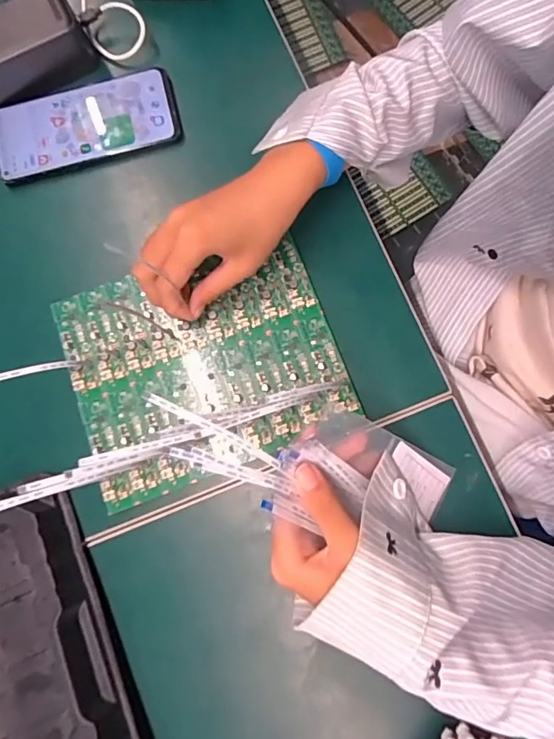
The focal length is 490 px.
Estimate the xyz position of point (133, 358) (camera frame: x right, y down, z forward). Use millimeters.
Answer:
(-110, -10, 377)

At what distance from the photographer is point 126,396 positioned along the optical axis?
1.234ft

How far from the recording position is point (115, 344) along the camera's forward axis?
1.246 ft

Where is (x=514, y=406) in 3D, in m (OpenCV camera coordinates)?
(0.226, 0.033, 0.475)

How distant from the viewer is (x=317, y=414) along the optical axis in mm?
365

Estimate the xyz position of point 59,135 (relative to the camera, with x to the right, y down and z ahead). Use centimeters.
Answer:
(-18.5, -19.9, 39.8)

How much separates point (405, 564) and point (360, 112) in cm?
28.6

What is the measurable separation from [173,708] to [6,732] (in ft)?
0.358

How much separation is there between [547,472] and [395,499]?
0.210 metres

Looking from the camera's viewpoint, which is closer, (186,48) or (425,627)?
(425,627)

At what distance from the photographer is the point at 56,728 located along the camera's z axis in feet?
1.136

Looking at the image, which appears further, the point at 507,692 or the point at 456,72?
the point at 456,72

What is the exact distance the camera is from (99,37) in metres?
0.421

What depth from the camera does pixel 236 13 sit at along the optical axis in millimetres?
407

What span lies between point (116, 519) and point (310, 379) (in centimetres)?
17.5

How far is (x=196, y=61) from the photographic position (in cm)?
41.6

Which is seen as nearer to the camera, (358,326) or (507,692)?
(507,692)

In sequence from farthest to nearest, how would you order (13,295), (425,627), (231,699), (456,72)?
(13,295) → (231,699) → (456,72) → (425,627)

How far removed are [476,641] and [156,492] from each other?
22.4 centimetres

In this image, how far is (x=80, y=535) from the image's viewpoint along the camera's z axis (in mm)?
370

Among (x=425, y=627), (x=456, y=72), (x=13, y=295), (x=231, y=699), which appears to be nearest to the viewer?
(x=425, y=627)

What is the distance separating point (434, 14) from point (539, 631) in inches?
34.44

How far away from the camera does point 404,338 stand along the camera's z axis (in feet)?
1.215
